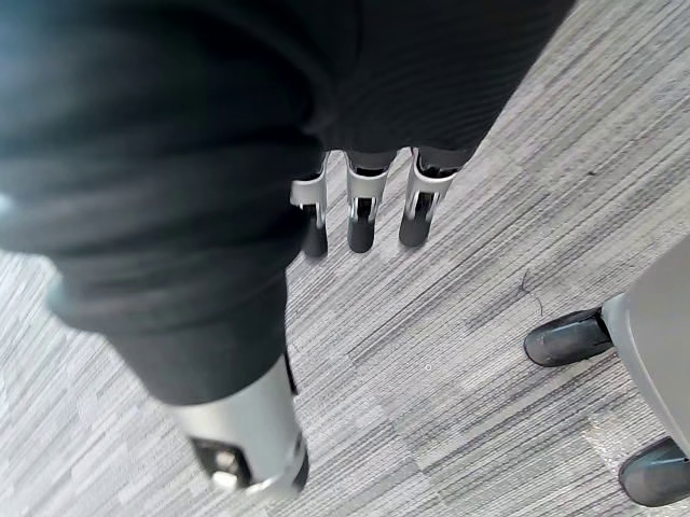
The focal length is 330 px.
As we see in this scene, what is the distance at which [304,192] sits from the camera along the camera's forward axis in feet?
0.437

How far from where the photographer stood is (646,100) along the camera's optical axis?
19.04 inches

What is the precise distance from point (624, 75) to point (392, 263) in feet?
1.533

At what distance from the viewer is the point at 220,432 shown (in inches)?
2.48

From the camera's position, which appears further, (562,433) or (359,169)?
(562,433)

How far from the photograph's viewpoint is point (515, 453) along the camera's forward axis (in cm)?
52.1

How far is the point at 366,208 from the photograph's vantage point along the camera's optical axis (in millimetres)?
163

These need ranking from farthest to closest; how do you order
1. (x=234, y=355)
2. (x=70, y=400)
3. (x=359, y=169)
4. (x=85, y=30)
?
(x=70, y=400), (x=359, y=169), (x=234, y=355), (x=85, y=30)

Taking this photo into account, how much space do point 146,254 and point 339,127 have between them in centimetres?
5.5

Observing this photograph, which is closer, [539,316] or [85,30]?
[85,30]

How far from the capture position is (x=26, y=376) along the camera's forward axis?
141.5 centimetres

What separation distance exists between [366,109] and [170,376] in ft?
0.230

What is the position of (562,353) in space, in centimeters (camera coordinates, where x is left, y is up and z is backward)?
(-33.7, -12.5, -48.9)

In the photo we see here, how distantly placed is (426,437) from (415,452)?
3.7 cm

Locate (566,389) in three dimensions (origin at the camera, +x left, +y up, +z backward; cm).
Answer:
(-35.1, -18.2, -49.9)

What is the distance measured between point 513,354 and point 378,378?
24.2 cm

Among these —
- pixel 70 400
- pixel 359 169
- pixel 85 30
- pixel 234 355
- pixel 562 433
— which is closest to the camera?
pixel 85 30

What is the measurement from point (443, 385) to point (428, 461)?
14.0 cm

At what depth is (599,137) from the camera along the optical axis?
0.508 meters

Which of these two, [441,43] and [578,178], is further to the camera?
[578,178]

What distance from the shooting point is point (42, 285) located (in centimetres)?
140.0

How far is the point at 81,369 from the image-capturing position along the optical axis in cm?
118.7

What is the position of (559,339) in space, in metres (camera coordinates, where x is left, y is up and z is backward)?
(-0.333, -0.104, -0.490)
